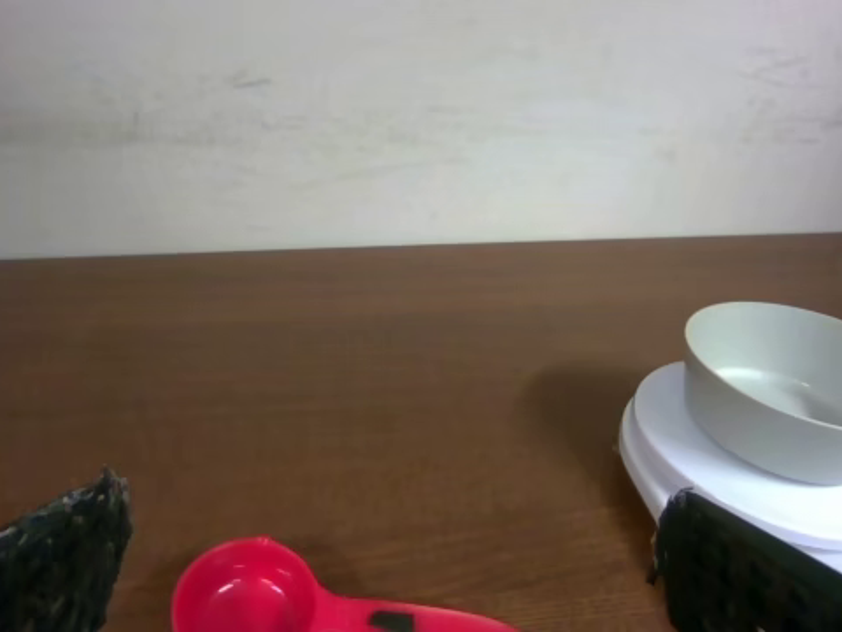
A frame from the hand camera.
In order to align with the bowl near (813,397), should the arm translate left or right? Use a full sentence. Compared with the jaws, the bowl near (813,397) is off to the right.
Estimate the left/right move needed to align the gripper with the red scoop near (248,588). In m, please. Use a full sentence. With respect to the gripper tips, the lateral displacement of the red scoop near (248,588) is 0.070 metres left.
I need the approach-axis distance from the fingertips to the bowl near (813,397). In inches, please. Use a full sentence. The approach depth from the fingertips to the bowl near (813,397) is about 8.4 inches.
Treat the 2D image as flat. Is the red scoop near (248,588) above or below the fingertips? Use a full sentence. In the 2D image, the red scoop near (248,588) is below the fingertips.
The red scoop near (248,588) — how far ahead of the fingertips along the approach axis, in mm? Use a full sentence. Looking down the gripper's axis, the fingertips are behind the red scoop near (248,588) by 107 millimetres.
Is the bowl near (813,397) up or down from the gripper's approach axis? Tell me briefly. The gripper should go down.
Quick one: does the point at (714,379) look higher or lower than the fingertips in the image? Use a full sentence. In the image, the point at (714,379) appears higher than the fingertips.
